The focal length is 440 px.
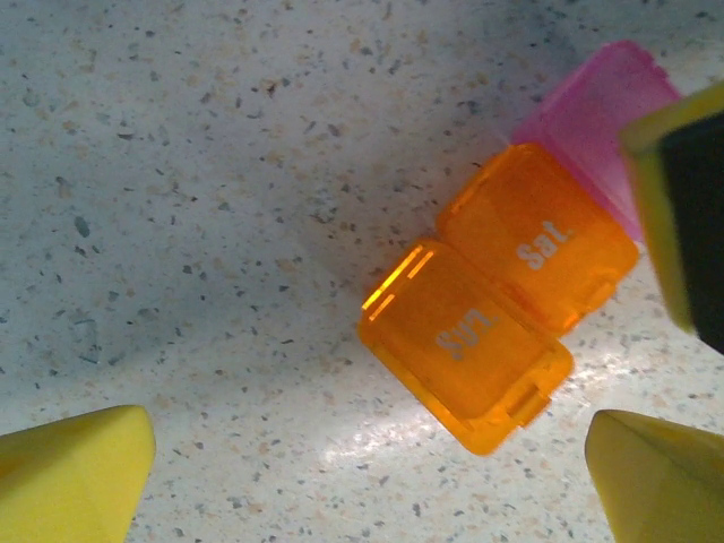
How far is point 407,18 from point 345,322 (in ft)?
0.265

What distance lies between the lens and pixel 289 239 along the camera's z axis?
11.8 centimetres

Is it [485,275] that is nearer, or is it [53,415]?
[485,275]

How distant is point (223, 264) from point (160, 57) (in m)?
0.055

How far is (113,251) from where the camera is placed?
0.117 metres

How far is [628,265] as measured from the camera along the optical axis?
0.099m

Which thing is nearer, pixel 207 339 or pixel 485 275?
pixel 485 275

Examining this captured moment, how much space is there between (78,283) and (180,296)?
0.091ft

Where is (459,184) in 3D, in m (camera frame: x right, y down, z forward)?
(0.026, -0.023, 0.117)

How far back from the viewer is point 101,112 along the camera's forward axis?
0.112 meters

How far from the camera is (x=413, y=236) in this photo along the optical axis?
0.119 m

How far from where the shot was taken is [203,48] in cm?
11.0

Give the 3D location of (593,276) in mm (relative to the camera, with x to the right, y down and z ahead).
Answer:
(52, 1, 99)

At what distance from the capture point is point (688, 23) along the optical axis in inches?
4.43

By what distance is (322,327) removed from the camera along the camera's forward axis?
0.122 meters

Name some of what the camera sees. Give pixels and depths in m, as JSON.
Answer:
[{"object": "table", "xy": [170, 170], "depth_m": 0.115}]

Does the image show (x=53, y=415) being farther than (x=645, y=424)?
Yes

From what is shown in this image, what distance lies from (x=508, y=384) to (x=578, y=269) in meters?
0.030
